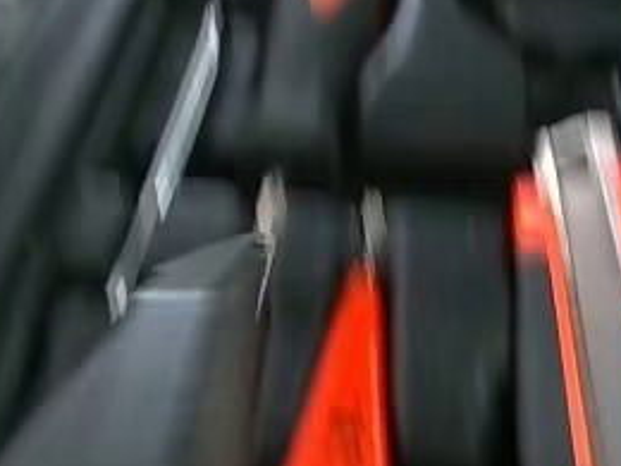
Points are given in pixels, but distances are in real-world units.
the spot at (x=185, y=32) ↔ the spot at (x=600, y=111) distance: 9.7 cm
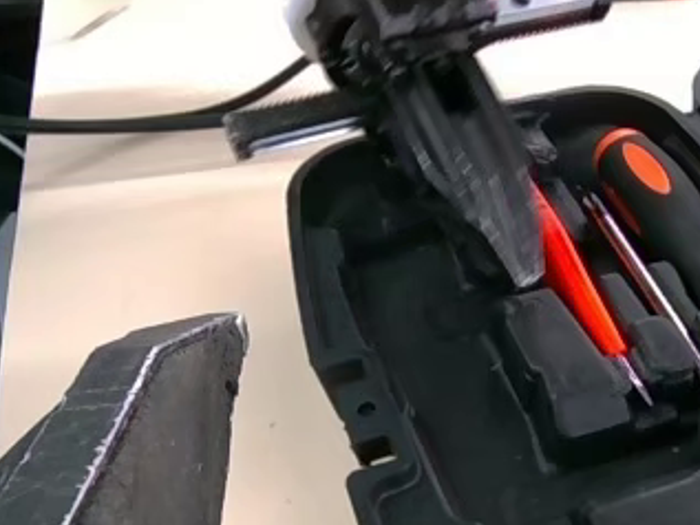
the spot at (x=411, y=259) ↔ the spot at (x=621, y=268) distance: 6.6 cm
